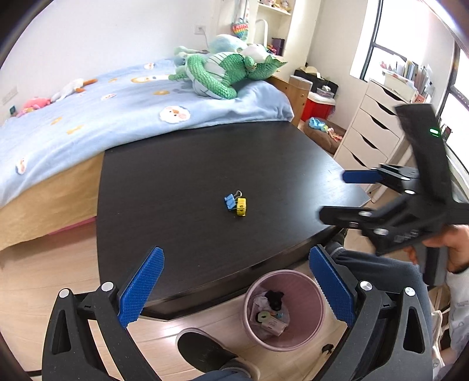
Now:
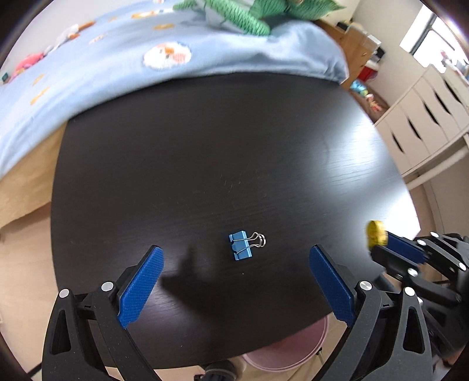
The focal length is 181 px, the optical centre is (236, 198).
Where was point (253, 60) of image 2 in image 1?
[227, 116]
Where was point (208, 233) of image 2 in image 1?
[212, 199]
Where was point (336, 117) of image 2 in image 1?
[285, 142]
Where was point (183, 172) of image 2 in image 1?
[195, 174]
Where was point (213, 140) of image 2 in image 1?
[209, 160]
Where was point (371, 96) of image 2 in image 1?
[332, 129]
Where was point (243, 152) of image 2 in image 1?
[227, 164]
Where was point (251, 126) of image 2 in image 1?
[230, 152]
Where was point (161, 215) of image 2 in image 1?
[184, 193]
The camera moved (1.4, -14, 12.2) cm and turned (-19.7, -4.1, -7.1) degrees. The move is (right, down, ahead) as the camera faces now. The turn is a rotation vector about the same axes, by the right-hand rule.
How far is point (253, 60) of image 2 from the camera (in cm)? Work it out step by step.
Match in image 1: (227, 116)
Lens distortion: too large to triangulate
Depth ≈ 25.6 cm
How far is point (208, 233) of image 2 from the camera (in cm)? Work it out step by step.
Match in image 1: (212, 199)
Lens distortion: small
Without the rotation = (212, 199) rotated by (19.7, 4.1, 7.1) degrees = (228, 132)
Disparity in y = 132 − 233 = -101 px
Pixels from centre = 132 − 198 = -66 px
Depth = (focal length × move down − pixels from centre × move ahead) ÷ disparity = (181 × (-14) − (-66) × 12.2) ÷ (-101) = (-2534 − (-805.2)) ÷ (-101) = -1728.8 ÷ (-101) = 17.1 cm
